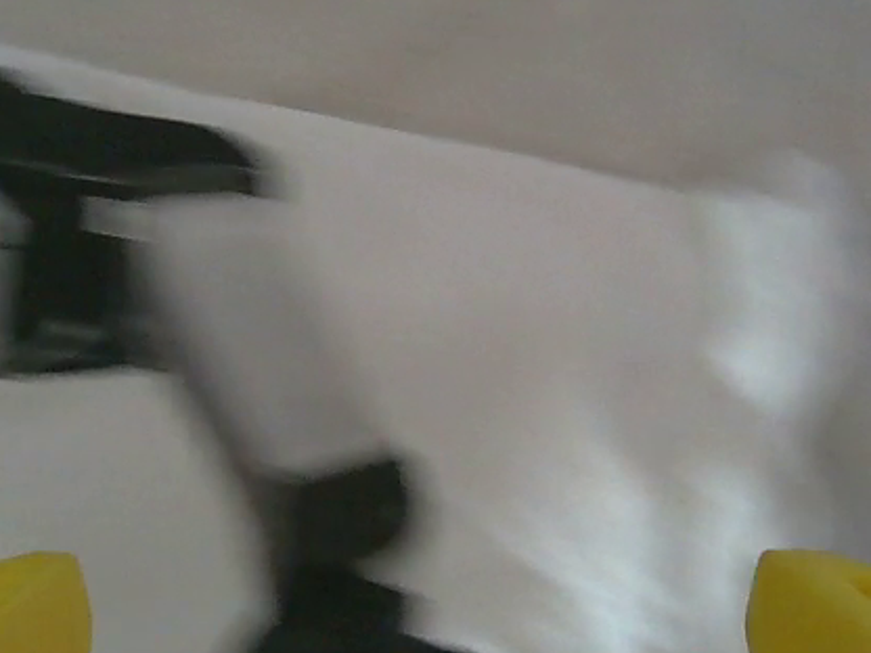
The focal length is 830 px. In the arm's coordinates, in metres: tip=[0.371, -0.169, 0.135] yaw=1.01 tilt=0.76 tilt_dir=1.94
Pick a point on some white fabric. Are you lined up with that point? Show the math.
White fabric: at (537, 312)
Where the gripper would land if lowered straight down: (170, 492)
Error right in the picture ≈ 0.106 m
Error up in the picture ≈ 0.047 m
Picture right, in the arm's axes = (cos(yaw), sin(yaw)) = (cos(1.01), sin(1.01)) = (0.532, 0.847)
Picture up, in the arm's axes = (-sin(yaw), cos(yaw)) = (-0.847, 0.532)
Move = error right × picture right + error up × picture up = 0.106 × (0.532, 0.847) + 0.047 × (-0.847, 0.532) = (0.017, 0.115) m
Goal = tip + move = (0.371, -0.169) + (0.017, 0.115) = (0.388, -0.054) m
Length of the move = √(0.017² + 0.115²) = 0.116 m
Lined up (within 0.02 m)? 0.116 ≥ 0.02, so no
